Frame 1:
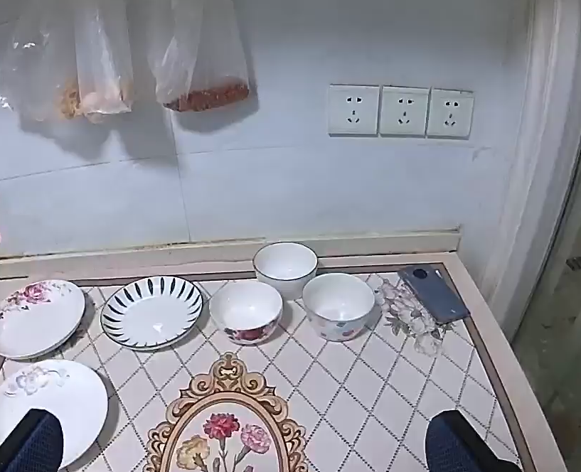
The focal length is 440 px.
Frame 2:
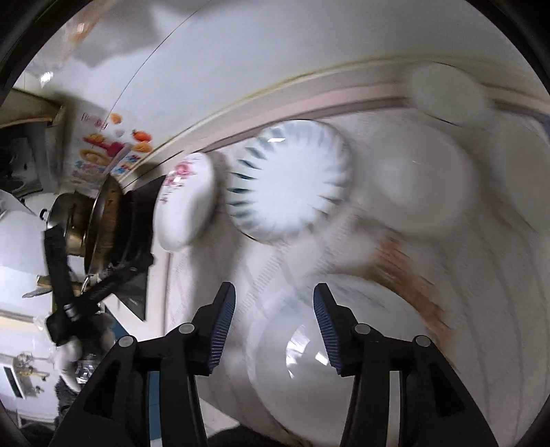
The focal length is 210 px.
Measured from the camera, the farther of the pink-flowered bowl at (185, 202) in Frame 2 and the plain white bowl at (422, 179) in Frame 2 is the pink-flowered bowl.
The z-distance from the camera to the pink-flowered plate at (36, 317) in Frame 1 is 28.6 in.
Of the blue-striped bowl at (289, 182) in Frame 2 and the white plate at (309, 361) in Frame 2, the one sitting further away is the blue-striped bowl.
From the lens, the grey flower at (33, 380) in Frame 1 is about 23.5 in away.
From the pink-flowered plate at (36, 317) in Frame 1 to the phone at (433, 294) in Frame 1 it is 29.6 in.
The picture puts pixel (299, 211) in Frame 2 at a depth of 11.2 in.
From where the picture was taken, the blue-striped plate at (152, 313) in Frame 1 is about 29.1 in away.
